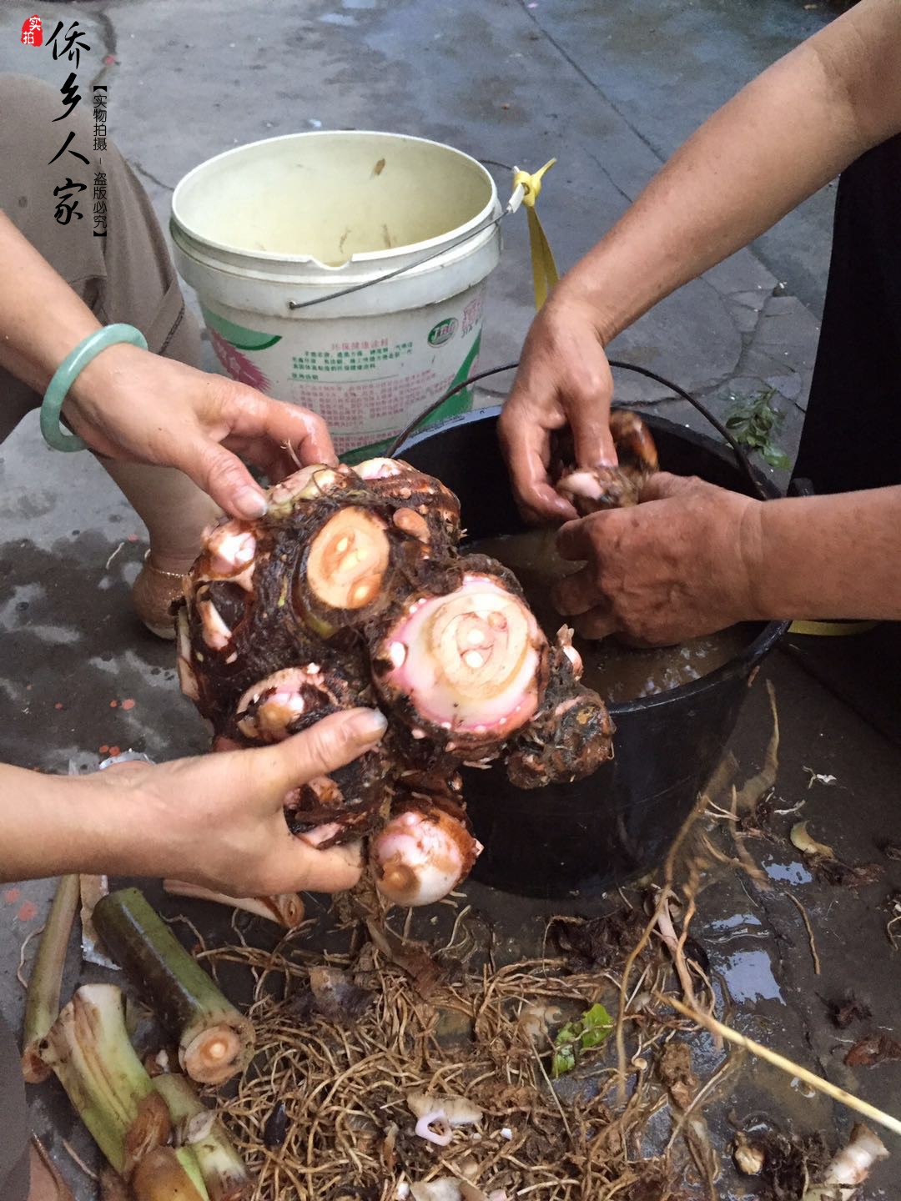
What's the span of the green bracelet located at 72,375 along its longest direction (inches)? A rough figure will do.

3

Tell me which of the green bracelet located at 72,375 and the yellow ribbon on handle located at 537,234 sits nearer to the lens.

green bracelet

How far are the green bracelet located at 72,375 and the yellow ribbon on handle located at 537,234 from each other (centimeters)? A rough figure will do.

40

